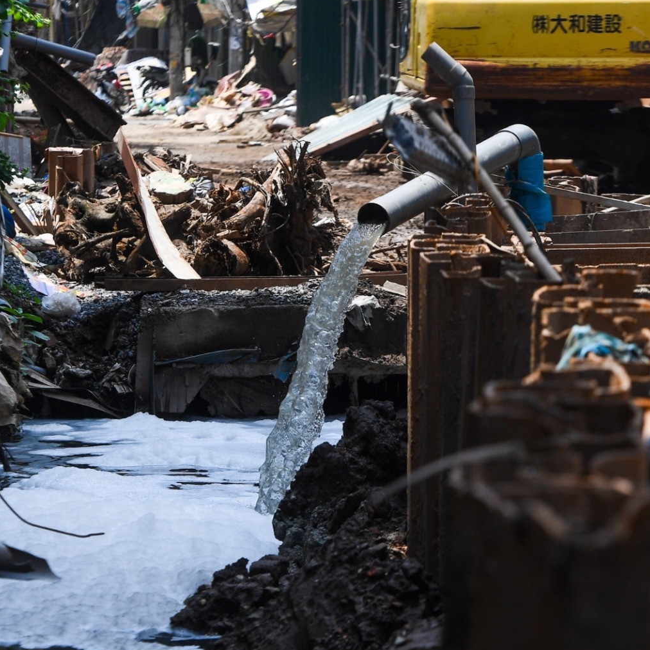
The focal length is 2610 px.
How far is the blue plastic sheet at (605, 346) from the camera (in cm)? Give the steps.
Endpoints: (556, 367), (644, 357)
Physical span ≈ 21.0 cm
Span in pixels = √((644 - 556)² + (367 - 357)²) = 89 px
Depth = focal length × physical span / span in pixels = 2610 × 21.0 / 89 = 615.8 cm
